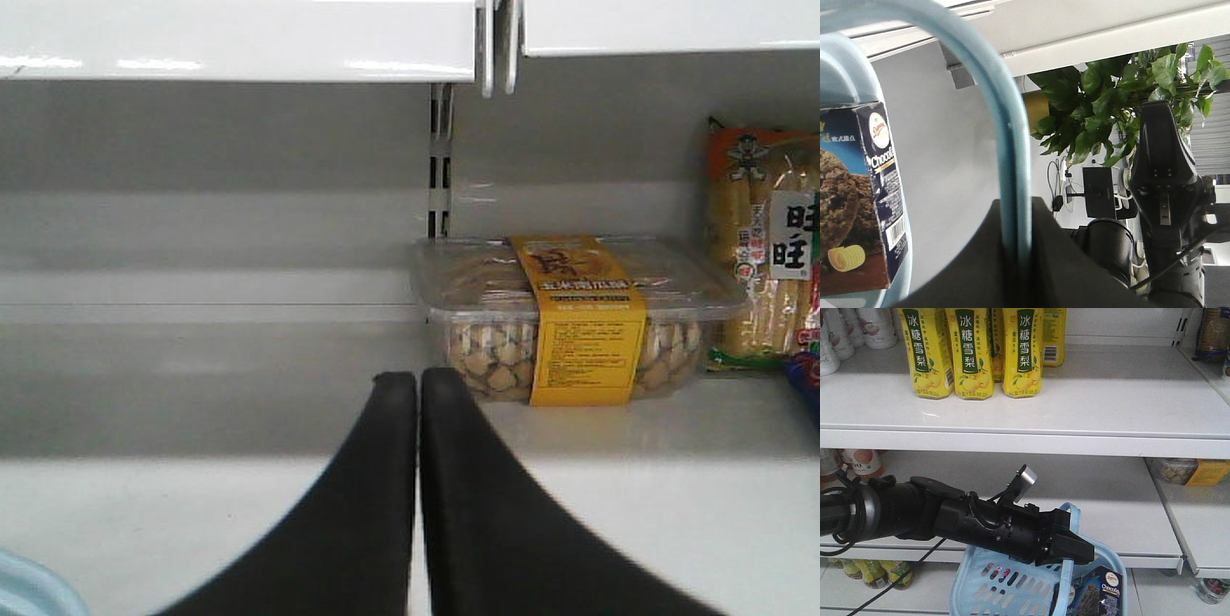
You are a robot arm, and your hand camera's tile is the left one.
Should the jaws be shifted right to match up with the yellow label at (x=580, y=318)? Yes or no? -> yes
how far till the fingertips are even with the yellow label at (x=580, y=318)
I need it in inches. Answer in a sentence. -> Along where the gripper points, the separation between its tips and the yellow label at (x=580, y=318) is 13.7 inches.
